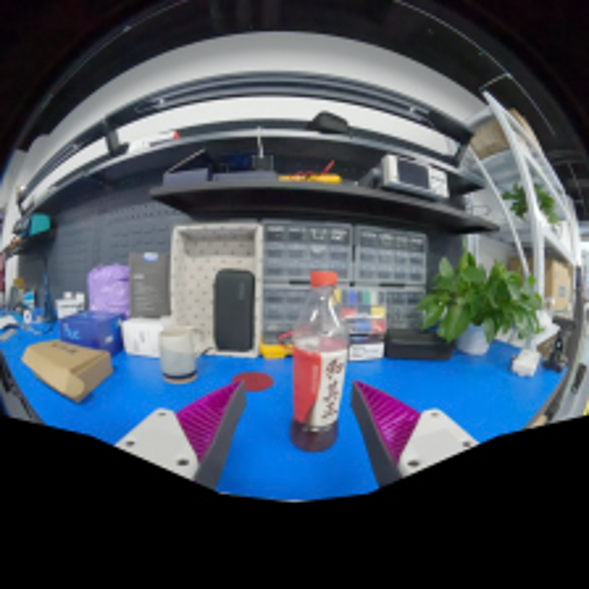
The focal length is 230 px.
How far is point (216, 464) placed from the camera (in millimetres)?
76

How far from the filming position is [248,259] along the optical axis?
640 mm

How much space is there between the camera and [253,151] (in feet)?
2.183

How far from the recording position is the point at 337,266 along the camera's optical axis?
2.222 feet

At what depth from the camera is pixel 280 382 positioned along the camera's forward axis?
46.0cm

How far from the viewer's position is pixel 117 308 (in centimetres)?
55.9

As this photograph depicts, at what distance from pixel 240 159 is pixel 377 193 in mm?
456

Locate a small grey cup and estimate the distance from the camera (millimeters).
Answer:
(180, 353), 390 millimeters

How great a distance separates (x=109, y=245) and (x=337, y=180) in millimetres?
986

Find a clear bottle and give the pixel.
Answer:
[319, 369]

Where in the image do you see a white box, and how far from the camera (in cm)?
(143,335), 50.0 cm

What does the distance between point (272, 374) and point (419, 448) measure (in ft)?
1.519

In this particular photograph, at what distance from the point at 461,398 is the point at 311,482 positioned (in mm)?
350

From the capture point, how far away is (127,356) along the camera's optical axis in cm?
48.2

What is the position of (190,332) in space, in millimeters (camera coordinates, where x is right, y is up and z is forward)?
(-224, -84, 448)

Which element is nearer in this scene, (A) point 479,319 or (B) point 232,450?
(B) point 232,450

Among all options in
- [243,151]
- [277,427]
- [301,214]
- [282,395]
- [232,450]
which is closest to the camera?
[232,450]

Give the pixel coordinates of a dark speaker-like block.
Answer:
(235,308)

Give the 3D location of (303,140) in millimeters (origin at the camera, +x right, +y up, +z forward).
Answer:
(24, 481, 609)

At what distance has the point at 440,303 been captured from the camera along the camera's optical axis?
0.578m

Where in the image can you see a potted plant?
(482,298)

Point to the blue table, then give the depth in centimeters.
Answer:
[448, 390], 37.8 centimeters

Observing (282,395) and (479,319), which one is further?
(479,319)
